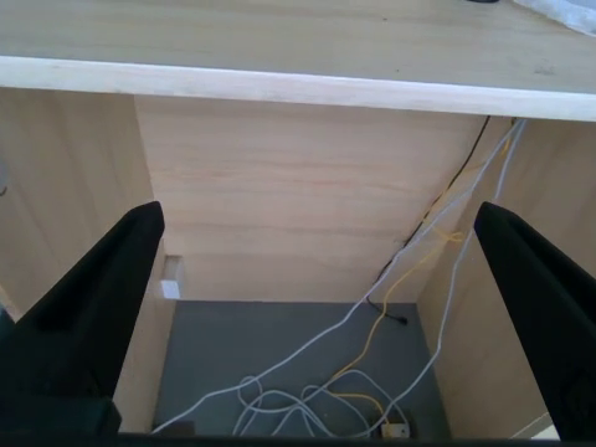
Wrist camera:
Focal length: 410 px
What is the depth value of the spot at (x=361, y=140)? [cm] Roughly 83.6 cm.
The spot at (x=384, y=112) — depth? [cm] Roughly 79.0 cm.
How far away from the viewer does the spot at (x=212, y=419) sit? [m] Roughly 0.985 m.
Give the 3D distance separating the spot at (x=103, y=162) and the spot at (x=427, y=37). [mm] Roughly 510 mm.
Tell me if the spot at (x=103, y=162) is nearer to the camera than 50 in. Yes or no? Yes.
